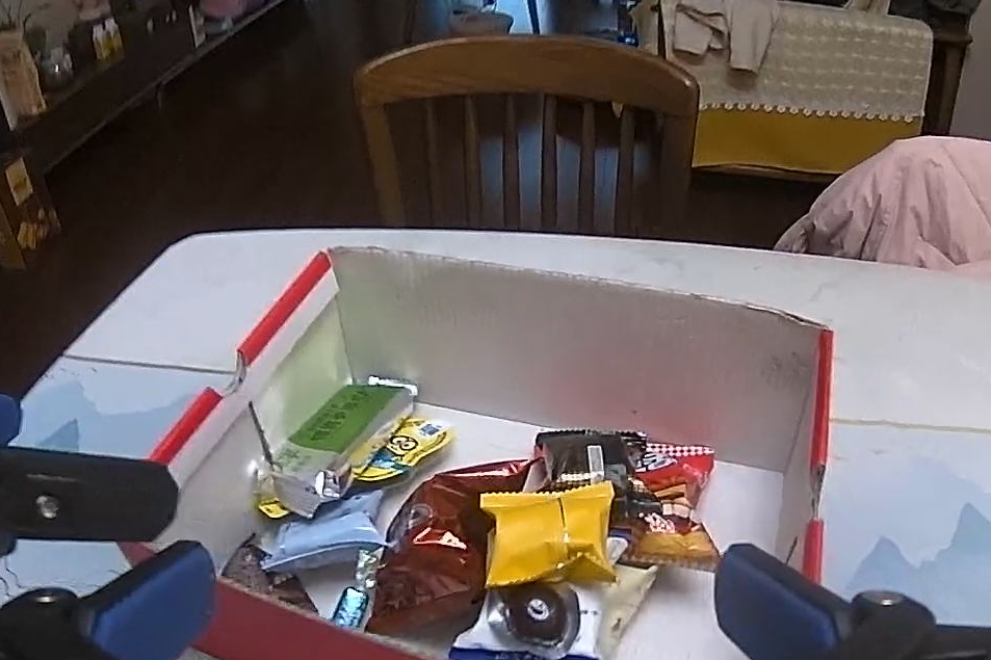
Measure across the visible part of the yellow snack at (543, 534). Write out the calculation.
True size ≈ 4.6 cm
Edges: (491, 536), (606, 532)
Size in pixels = √((606 − 491)² + (536 − 532)²) = 115 px
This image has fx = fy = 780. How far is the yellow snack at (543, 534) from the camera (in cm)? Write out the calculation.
Depth = focal length × true size ÷ size in pixels = 780 × 4.6 ÷ 115 = 31.2 cm
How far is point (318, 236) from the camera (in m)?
0.649
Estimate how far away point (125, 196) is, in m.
2.401
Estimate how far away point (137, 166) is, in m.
2.572
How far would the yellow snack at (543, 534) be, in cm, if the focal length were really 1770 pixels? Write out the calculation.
Depth = focal length × true size ÷ size in pixels = 1770 × 4.6 ÷ 115 = 70.8 cm
